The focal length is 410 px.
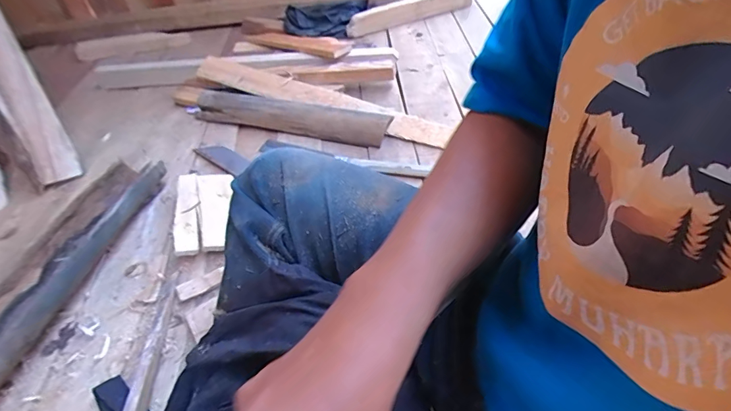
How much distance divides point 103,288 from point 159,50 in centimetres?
92.0

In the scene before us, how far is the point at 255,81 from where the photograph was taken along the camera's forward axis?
3.084 feet

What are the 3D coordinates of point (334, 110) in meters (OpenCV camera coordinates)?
(-0.062, -0.193, 0.829)

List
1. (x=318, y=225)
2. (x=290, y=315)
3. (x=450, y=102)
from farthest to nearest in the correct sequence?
(x=450, y=102) > (x=318, y=225) > (x=290, y=315)

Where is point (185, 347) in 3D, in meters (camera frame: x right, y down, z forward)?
(-0.235, 0.185, 0.534)

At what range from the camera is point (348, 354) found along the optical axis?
20.5 centimetres

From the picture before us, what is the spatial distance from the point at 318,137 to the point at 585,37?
658mm

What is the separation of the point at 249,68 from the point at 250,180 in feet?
2.053

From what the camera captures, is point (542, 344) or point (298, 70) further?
point (298, 70)

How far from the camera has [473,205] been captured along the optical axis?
0.256 meters

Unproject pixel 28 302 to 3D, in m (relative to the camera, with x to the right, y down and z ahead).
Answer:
(-0.454, 0.131, 0.552)

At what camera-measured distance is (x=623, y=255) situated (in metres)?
0.167

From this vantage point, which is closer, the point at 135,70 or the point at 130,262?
the point at 130,262

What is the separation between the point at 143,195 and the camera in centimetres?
70.3

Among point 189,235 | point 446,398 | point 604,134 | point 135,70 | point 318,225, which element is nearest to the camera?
point 604,134

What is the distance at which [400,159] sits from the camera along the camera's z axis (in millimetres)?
766

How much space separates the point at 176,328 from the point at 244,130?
0.453 meters

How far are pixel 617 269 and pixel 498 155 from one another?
11.7 centimetres

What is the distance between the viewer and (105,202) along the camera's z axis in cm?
69.3

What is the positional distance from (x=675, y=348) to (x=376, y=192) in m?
0.292

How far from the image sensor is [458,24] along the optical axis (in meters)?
1.166

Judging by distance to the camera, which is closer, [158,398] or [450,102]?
[158,398]

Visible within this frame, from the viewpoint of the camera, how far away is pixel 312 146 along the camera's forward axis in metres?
0.804
